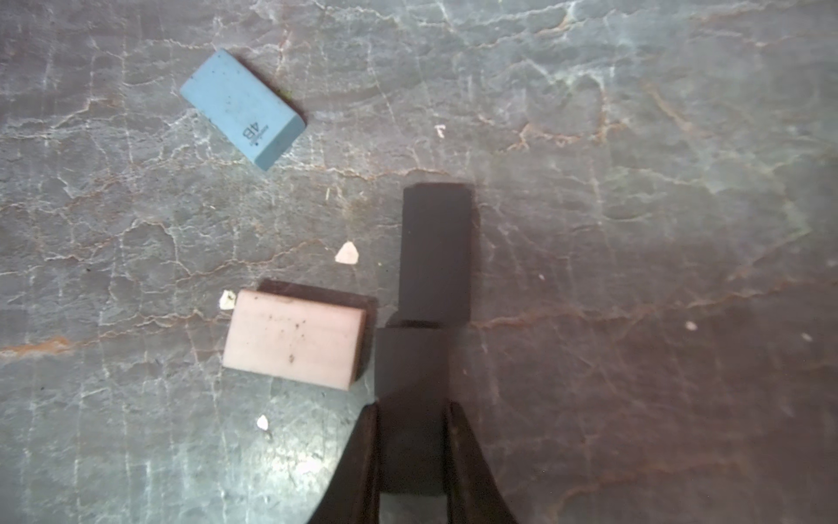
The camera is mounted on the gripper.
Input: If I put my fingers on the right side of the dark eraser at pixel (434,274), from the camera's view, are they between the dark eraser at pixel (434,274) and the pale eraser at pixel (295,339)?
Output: no
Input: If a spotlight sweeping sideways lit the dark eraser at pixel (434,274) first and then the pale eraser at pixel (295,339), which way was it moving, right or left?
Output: left
